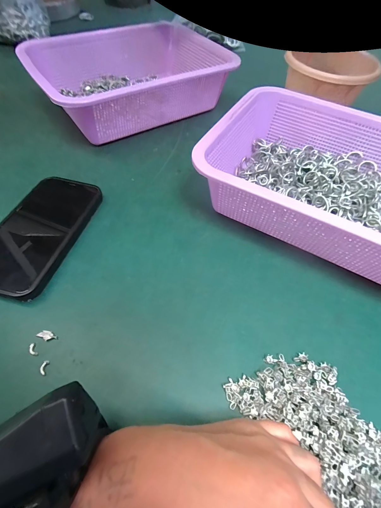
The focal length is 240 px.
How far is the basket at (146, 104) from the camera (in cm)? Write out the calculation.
Endpoints: (38, 86), (239, 57)
Real size ≈ 34.9 cm
Size in pixels = √((239 − 38)² + (86 − 57)²) = 203 px
Distance from the camera = focal length × real size / size in pixels = 240 × 34.9 / 203 = 41.3 cm
